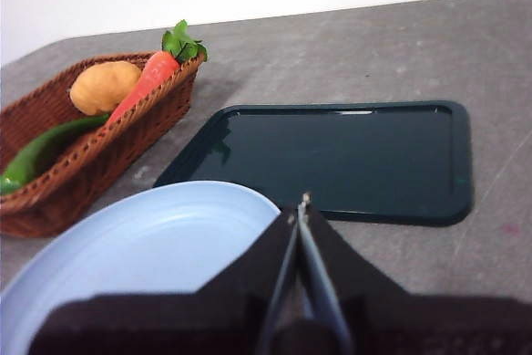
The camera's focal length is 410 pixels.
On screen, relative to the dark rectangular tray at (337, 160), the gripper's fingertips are lower.
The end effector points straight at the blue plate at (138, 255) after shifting 0.12 metres to the left and 0.12 metres down.
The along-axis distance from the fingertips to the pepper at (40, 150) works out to 0.27 metres.
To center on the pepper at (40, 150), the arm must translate left.
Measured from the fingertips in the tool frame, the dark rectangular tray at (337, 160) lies 0.03 metres to the right, 0.08 metres down and 0.22 metres forward.
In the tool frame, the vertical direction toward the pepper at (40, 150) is down.
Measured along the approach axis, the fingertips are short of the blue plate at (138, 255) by 0.15 metres.
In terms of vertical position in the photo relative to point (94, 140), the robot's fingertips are further down.
